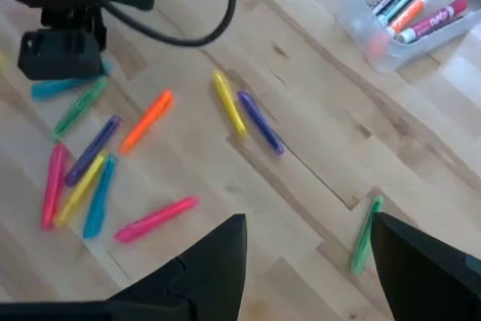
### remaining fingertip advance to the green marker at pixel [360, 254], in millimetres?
200 mm

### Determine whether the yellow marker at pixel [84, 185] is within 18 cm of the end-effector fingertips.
no

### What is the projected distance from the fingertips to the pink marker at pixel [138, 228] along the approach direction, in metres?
0.197 m

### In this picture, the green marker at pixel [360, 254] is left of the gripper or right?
right

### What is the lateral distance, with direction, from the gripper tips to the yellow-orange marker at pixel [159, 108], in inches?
left by 5.9 in

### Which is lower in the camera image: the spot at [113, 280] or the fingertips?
the spot at [113, 280]

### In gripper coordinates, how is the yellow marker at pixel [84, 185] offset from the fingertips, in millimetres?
left by 214 mm, then down by 73 mm, then forward by 216 mm

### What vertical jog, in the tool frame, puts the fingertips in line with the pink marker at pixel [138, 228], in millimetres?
down by 111 mm

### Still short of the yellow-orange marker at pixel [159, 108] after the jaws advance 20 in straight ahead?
no

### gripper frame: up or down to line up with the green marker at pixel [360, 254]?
down

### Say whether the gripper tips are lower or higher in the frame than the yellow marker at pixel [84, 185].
lower

